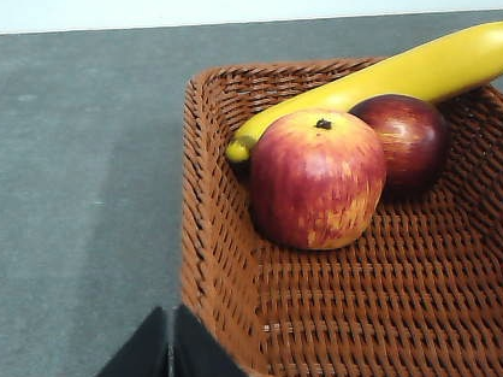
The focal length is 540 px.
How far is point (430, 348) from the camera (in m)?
0.25
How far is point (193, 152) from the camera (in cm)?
30.2
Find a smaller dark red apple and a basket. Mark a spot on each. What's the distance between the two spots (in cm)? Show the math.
Smaller dark red apple: pixel (409, 124), depth ≈ 30.6 cm
Basket: pixel (398, 337), depth ≈ 25.2 cm
Difference across the image ≈ 10.8 cm
Depth difference = 30.6 − 25.2 = 5.4 cm
Total distance = √(difference across the image² + depth difference²) = √(10.8² + 5.4²) = 12.1 cm
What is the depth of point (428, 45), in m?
0.35
